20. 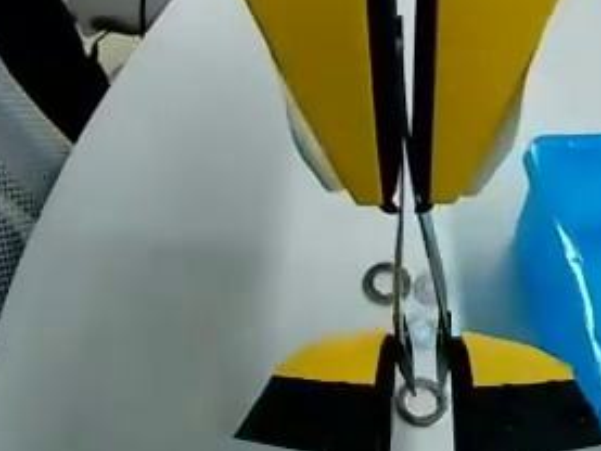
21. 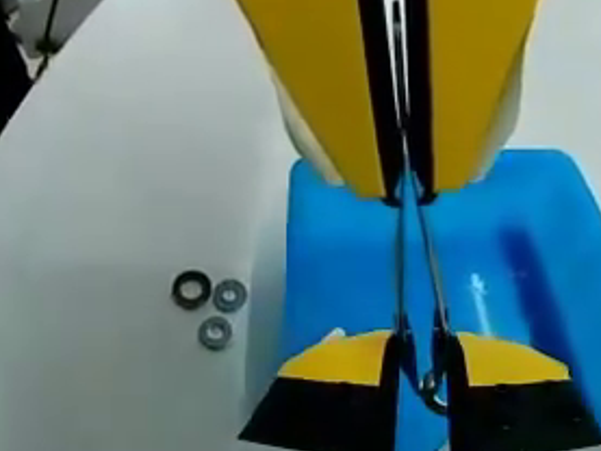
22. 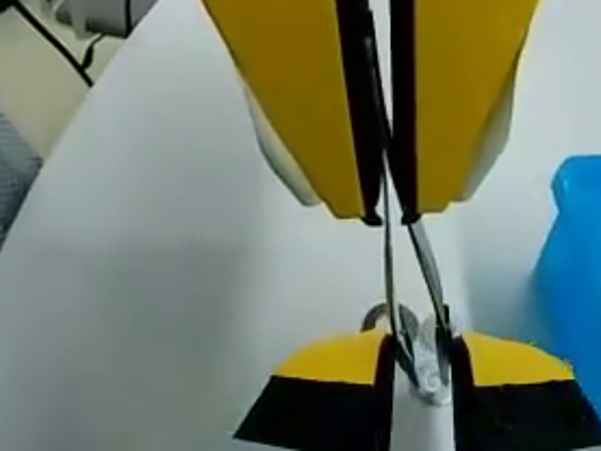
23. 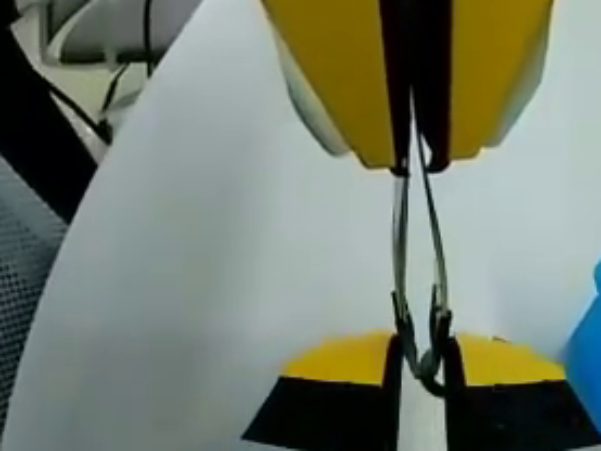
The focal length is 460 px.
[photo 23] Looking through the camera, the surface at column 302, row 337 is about 0.18 metres away.
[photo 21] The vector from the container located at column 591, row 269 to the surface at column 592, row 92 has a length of 0.21 metres.
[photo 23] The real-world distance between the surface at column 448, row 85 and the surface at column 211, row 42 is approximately 0.34 metres.
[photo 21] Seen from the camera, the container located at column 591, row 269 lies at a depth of 0.15 metres.
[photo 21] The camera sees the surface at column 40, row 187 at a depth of 0.26 metres.
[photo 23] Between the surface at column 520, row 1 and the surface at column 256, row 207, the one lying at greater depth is the surface at column 256, row 207.
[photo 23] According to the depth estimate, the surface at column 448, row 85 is 0.05 metres from the camera.
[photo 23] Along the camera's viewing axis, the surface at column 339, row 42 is 0.04 metres out.
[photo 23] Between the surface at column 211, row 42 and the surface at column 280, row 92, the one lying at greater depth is the surface at column 211, row 42.
